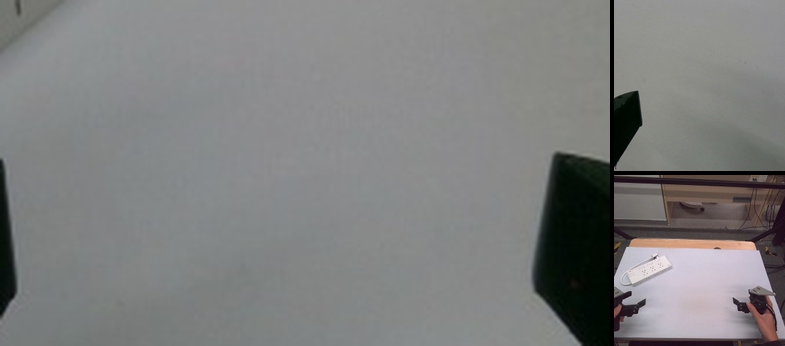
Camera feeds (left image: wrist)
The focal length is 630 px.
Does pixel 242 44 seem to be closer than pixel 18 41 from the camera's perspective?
No

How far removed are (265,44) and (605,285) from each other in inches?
6.94

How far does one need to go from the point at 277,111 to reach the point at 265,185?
0.110 ft

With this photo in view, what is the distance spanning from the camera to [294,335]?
0.172 meters

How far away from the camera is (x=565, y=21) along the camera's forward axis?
0.314 m

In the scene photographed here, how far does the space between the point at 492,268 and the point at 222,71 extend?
0.112 meters

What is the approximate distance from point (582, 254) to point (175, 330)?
0.340 feet

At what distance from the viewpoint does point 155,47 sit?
0.226m

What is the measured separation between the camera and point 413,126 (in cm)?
23.8

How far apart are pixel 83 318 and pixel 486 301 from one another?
0.117 meters

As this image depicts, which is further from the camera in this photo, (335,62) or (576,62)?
(576,62)

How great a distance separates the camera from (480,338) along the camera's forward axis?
7.47 inches

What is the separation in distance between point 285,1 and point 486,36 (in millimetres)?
90

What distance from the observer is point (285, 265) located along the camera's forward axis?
0.607 ft

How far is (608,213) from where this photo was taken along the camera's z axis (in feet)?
0.294

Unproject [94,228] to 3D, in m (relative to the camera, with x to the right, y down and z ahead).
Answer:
(-0.060, 0.016, 0.174)

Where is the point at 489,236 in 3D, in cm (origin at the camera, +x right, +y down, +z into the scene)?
(5.8, 2.0, 21.5)

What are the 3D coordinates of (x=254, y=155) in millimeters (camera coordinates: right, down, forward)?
(-17, -6, 208)

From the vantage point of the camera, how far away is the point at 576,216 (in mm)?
95

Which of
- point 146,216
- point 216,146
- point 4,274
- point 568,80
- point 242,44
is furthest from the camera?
point 568,80

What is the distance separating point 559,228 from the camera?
3.87 inches

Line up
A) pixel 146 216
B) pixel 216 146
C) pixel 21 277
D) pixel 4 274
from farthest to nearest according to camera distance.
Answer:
pixel 216 146 → pixel 146 216 → pixel 21 277 → pixel 4 274

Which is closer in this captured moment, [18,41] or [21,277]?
[21,277]
